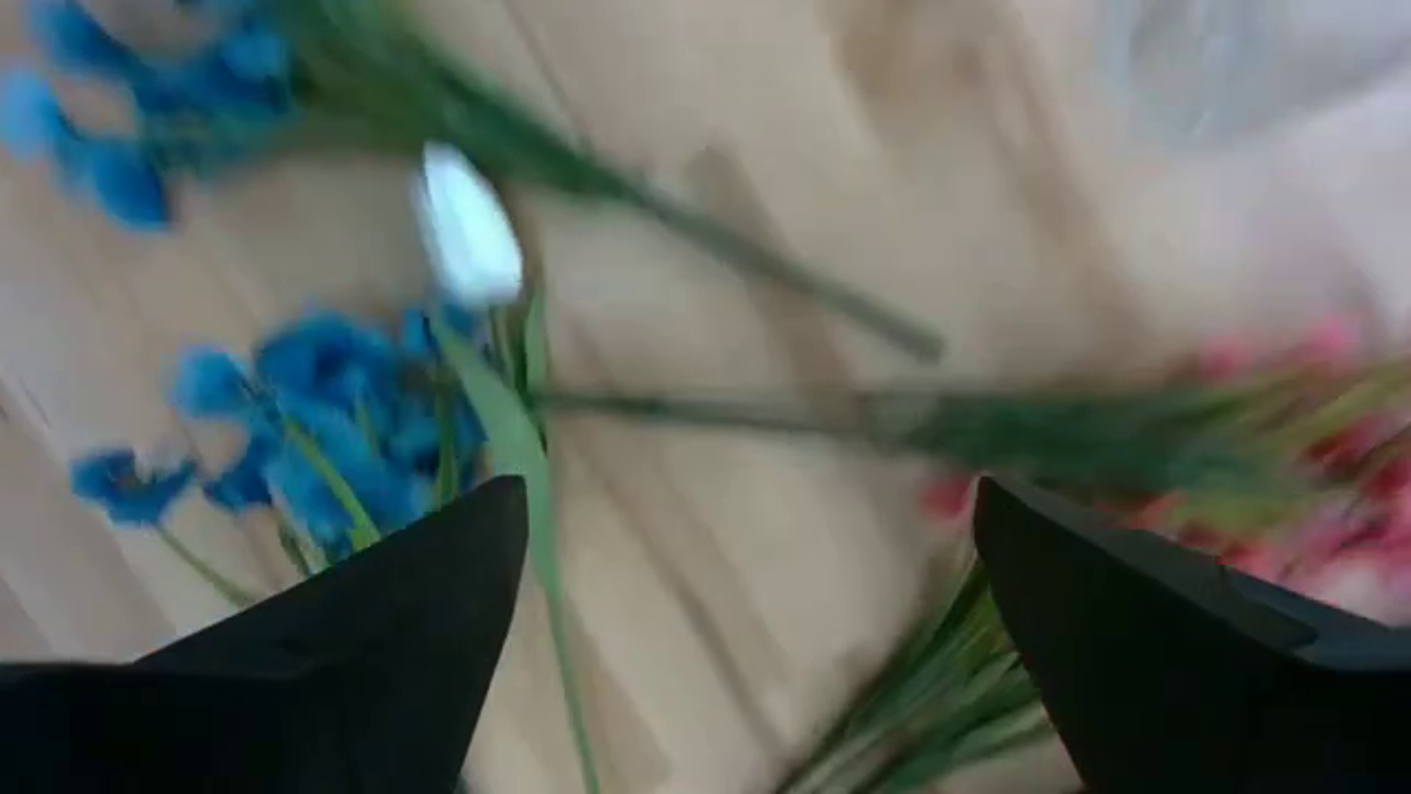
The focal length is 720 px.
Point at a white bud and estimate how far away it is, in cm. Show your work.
Position in the image: (470, 221)
Endpoints: (445, 147), (489, 306)
Apparent size = sqrt((489 - 445)**2 + (306 - 147)**2) = 165 px
True size ~ 5.1 cm
Distance from the camera = focal length * true size / apparent size = 720 * 5.1 / 165 = 22.3 cm
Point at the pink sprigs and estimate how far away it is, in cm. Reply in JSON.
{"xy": [1301, 442], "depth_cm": 20.8}
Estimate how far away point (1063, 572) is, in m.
0.085
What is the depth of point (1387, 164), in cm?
24.5
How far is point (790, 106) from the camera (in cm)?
24.5
